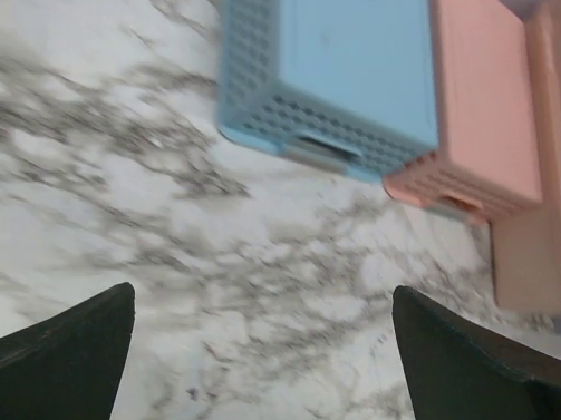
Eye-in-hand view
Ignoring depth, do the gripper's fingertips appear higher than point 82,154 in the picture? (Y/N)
N.
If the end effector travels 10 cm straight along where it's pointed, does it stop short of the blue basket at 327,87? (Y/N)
Y.
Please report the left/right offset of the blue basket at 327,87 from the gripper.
4.2 cm to the right.
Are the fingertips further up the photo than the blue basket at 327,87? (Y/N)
N.
